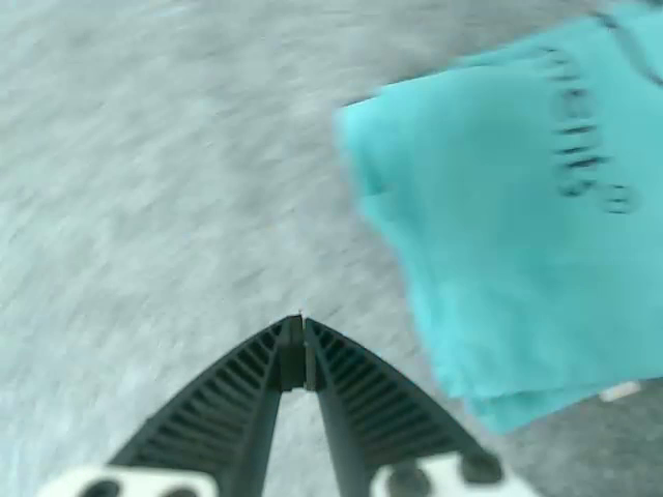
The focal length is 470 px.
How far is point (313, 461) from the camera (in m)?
0.223
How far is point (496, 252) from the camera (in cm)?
19.0
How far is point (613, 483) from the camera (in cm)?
20.2
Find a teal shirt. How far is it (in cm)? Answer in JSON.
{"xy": [517, 228], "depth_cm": 18.9}
